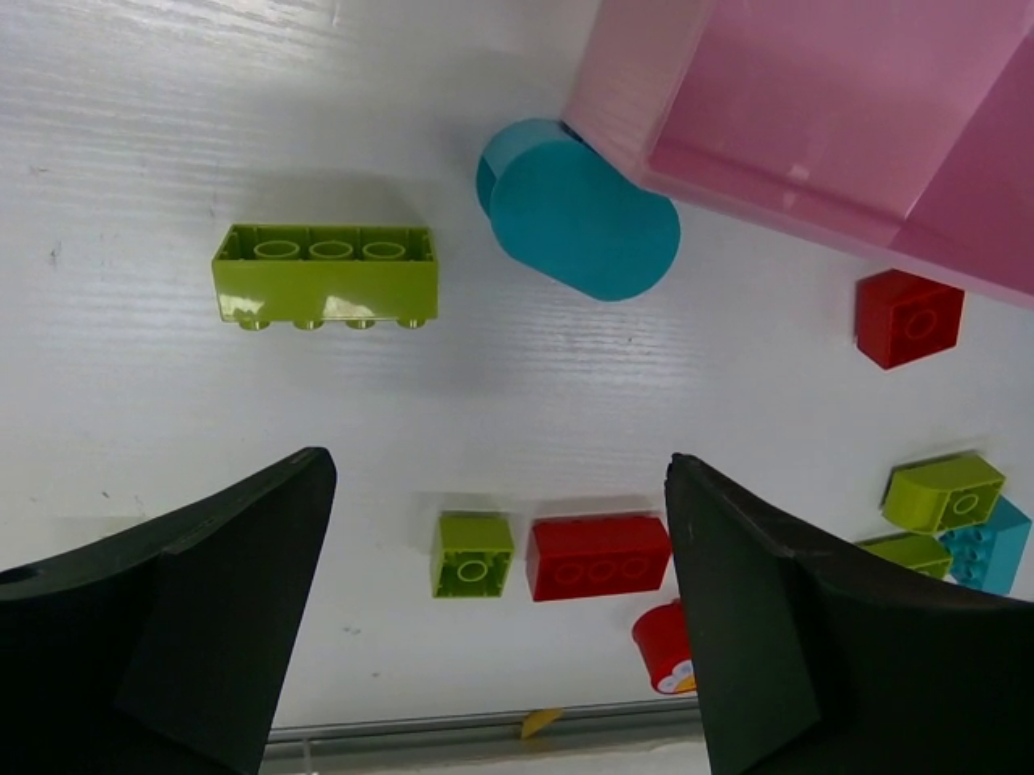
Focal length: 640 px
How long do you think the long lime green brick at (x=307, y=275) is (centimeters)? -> I'd say 6.3 cm.
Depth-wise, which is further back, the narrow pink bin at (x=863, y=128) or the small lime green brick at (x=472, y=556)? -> The more distant is the small lime green brick.
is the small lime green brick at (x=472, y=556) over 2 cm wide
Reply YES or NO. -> YES
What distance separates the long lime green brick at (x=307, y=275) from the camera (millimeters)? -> Looks like 182 mm.
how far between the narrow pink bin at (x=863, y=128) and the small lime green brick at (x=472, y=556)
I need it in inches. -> Best guess: 8.8 in.
